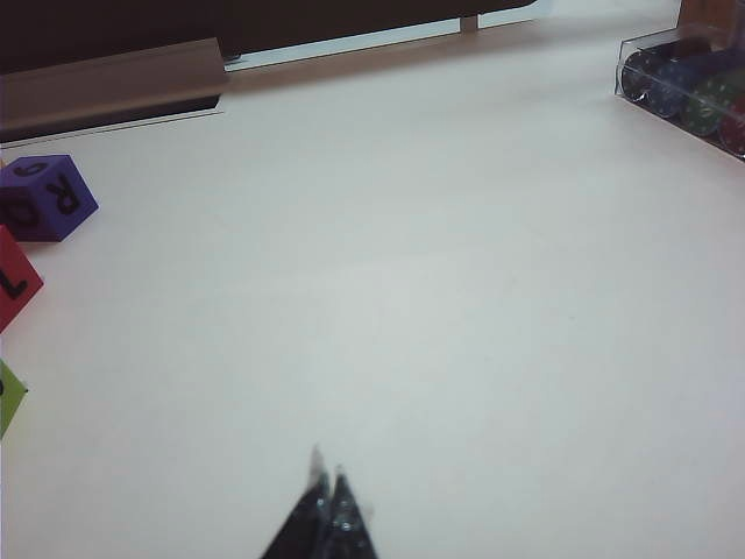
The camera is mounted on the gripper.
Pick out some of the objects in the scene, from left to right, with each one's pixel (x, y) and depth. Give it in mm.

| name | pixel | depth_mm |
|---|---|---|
| red letter cube | [20, 282] | 349 |
| purple letter cube | [43, 198] | 399 |
| poker chip | [638, 70] | 444 |
| poker chip | [672, 87] | 412 |
| clear plastic box | [692, 77] | 399 |
| poker chip | [709, 101] | 381 |

